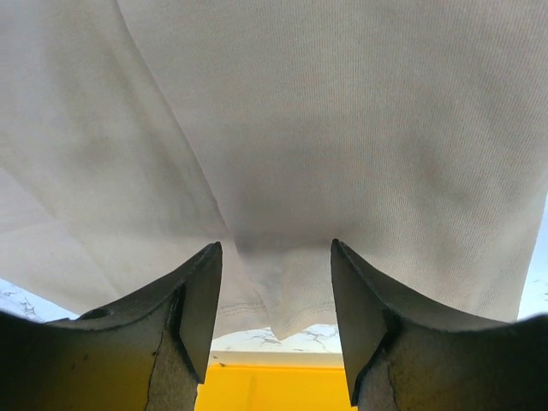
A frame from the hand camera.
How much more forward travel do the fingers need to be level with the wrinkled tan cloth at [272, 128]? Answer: 0.018 meters.
